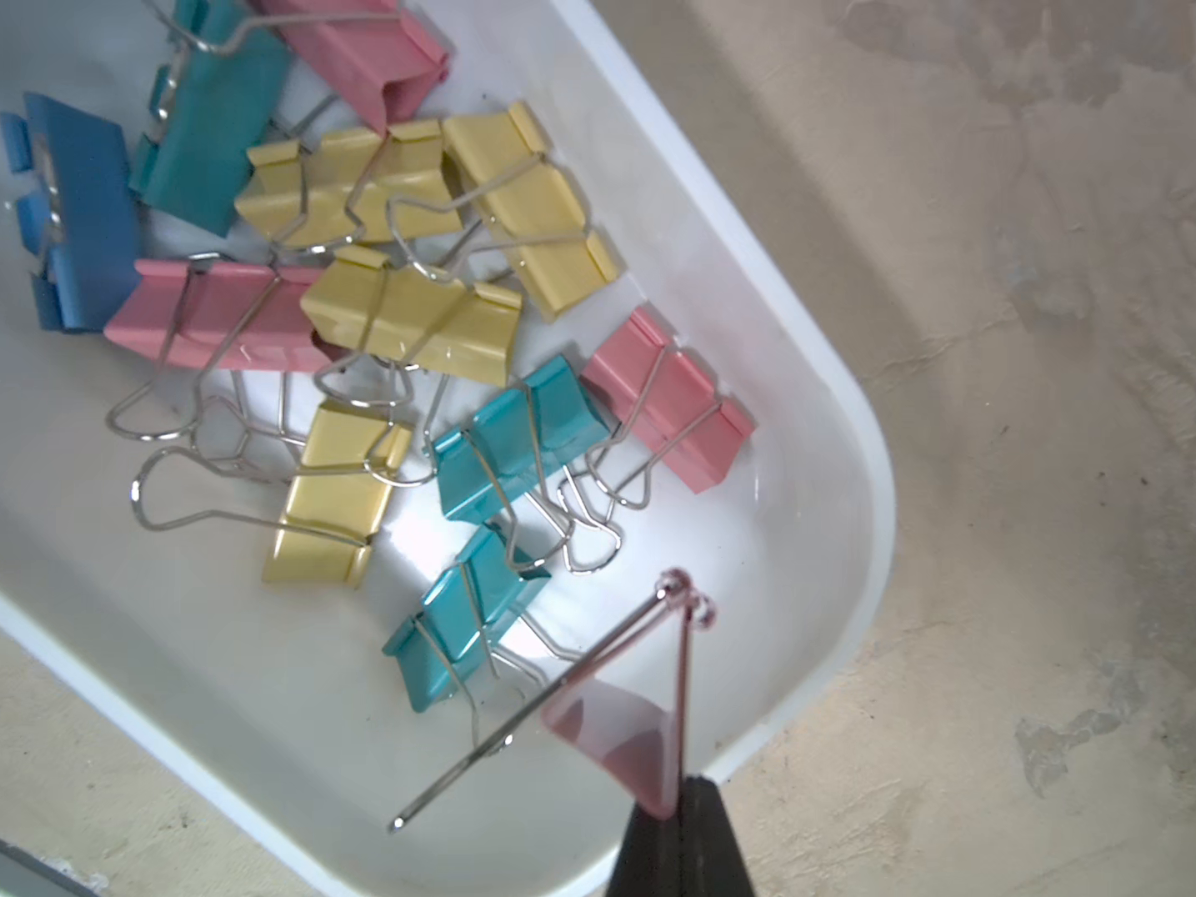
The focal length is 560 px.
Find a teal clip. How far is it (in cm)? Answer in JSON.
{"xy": [479, 595], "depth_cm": 17.7}
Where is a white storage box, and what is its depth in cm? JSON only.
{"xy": [246, 675], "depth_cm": 14.3}
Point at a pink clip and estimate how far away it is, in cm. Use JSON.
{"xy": [379, 60], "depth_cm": 14.7}
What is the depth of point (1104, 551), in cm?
21.0
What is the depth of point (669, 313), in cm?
17.9
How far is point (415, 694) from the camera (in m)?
0.17
